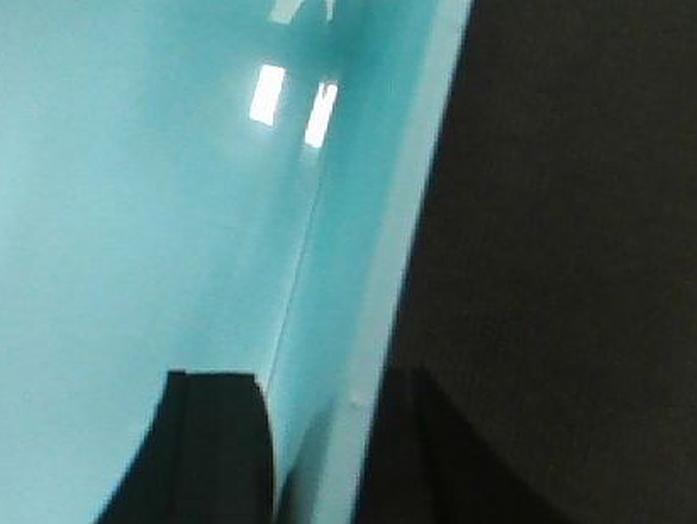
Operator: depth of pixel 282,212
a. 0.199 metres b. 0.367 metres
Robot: a
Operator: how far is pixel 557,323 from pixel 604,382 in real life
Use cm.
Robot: 2.0 centimetres
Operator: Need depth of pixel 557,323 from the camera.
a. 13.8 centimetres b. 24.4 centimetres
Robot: b
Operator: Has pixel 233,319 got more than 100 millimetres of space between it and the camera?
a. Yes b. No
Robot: a
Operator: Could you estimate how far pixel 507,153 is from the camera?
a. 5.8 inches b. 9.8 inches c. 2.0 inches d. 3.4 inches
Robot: b
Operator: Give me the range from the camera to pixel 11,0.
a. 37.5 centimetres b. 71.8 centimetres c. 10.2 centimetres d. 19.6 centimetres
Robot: d
